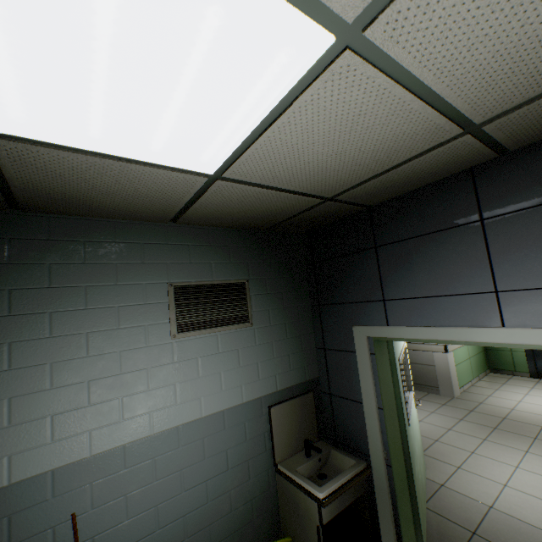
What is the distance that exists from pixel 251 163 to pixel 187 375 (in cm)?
177

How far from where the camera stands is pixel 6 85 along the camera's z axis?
0.87 metres

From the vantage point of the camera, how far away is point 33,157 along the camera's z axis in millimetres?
1256

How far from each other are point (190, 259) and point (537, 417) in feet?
21.3

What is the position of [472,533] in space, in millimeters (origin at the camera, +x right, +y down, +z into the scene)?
(2024, 2637, 2727)

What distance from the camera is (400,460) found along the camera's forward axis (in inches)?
98.0

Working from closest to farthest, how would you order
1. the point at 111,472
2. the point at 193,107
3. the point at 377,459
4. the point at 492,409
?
the point at 193,107 < the point at 111,472 < the point at 377,459 < the point at 492,409

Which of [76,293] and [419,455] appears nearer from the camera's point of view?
[76,293]

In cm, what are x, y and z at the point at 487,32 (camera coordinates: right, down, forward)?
(69, -76, 86)

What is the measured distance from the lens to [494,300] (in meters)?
1.79

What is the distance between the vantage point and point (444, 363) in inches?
240

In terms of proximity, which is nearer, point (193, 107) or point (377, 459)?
point (193, 107)

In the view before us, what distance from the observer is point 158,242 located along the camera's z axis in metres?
2.31

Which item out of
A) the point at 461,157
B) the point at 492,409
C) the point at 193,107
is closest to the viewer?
the point at 193,107

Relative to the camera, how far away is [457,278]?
196cm

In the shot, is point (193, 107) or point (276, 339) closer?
point (193, 107)

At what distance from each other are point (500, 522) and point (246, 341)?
10.7 ft

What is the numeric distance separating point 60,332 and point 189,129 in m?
1.64

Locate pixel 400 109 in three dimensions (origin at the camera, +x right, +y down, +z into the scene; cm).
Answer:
(57, -71, 119)

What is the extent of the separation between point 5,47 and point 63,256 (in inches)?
58.1

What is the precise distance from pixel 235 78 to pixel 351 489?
3.03 m

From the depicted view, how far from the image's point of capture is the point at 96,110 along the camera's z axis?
3.32 ft

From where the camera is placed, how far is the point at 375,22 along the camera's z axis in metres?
0.79
